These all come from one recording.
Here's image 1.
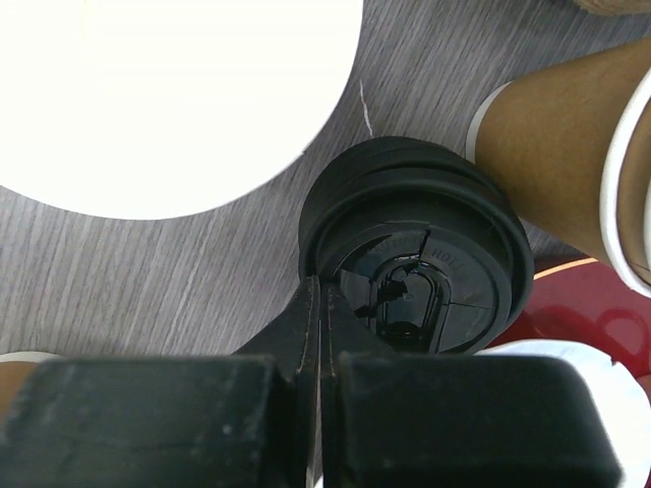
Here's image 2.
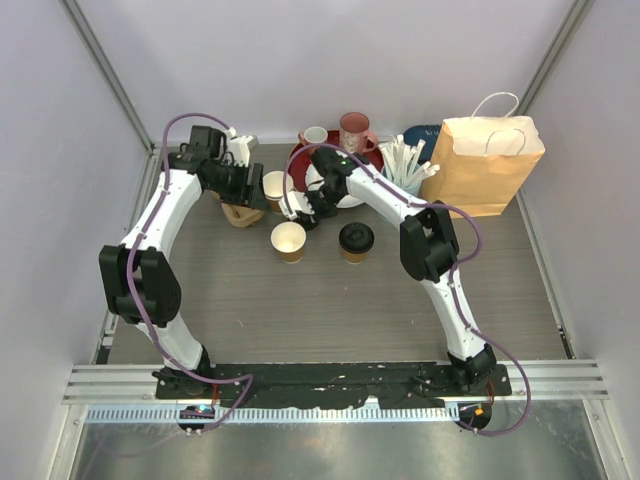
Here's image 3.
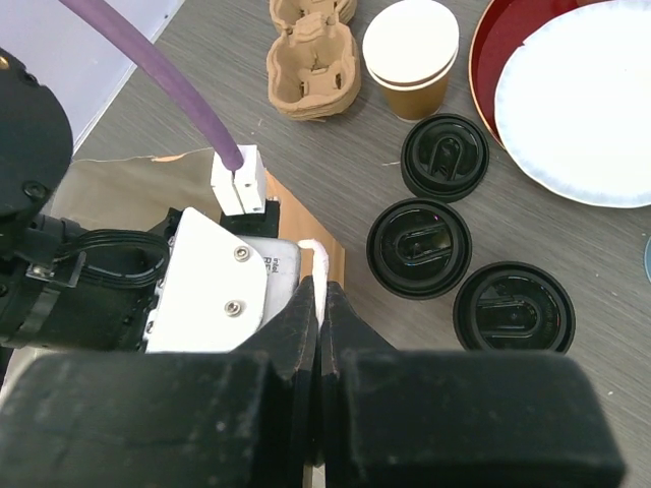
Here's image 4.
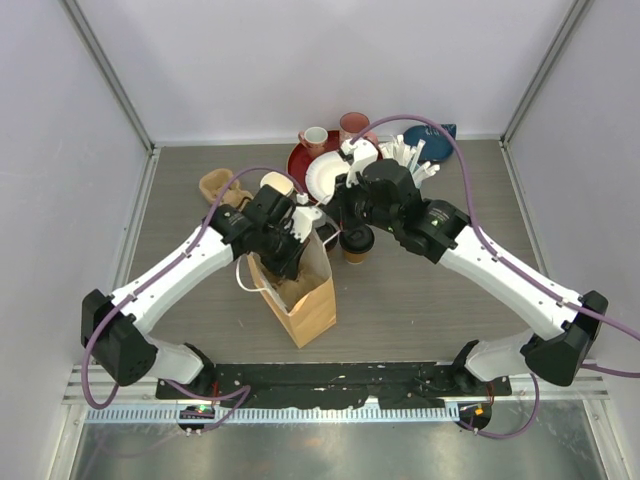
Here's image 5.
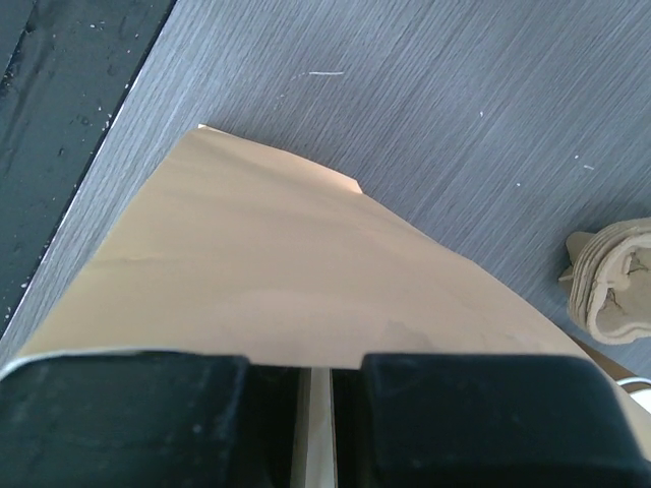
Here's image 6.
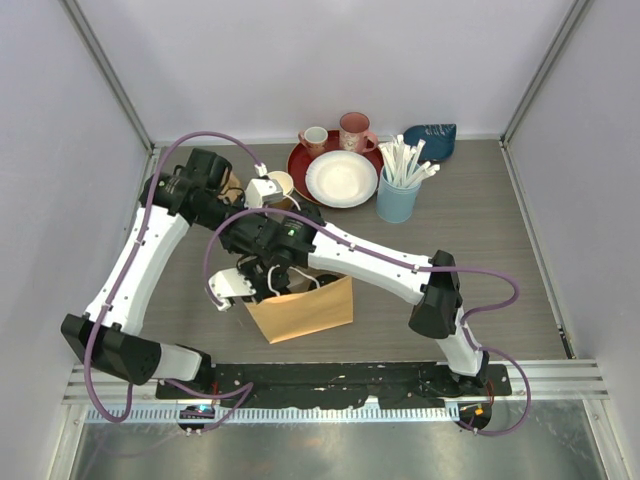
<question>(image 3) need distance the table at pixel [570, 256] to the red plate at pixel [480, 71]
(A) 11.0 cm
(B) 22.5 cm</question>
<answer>B</answer>
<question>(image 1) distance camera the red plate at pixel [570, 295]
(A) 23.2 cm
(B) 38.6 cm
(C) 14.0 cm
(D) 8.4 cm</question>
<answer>A</answer>
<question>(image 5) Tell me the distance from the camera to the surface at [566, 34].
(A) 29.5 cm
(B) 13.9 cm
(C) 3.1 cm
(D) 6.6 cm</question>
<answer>A</answer>
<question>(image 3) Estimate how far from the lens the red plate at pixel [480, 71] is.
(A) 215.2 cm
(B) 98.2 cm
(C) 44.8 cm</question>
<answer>C</answer>
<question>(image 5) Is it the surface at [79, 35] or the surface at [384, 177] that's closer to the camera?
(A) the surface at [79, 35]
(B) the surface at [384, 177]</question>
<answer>A</answer>
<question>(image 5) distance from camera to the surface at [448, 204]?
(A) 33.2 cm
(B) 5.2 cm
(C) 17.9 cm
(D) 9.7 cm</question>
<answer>A</answer>
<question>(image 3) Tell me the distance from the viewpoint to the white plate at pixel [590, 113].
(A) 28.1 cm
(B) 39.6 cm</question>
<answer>B</answer>
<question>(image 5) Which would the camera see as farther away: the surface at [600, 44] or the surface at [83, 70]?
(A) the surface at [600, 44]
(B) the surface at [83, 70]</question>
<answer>A</answer>
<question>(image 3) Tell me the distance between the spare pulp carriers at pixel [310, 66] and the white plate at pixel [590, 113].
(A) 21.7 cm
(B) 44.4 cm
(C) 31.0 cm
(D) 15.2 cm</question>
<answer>C</answer>
